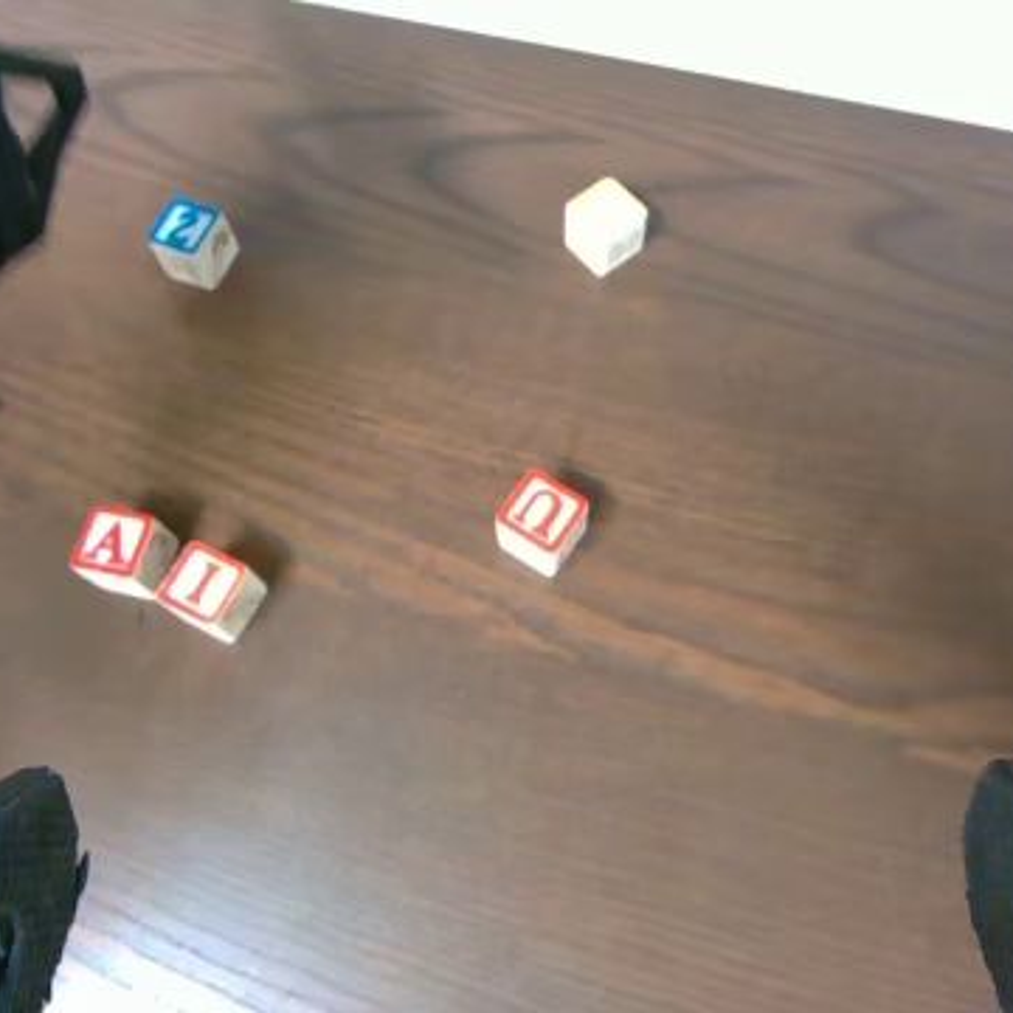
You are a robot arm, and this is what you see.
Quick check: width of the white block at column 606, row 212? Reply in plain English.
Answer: Around 1.6 in across.
